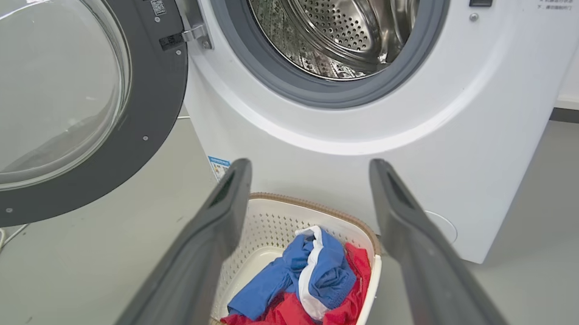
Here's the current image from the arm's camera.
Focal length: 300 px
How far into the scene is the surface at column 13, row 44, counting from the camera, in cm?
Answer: That's 35.7cm.
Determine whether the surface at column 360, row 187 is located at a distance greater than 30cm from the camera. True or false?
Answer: true
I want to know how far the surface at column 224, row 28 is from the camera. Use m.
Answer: Somewhere near 0.487m.
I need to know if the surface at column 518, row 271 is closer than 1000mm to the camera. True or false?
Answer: true
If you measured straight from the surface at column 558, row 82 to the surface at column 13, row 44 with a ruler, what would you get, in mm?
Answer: Around 626mm, point to point.
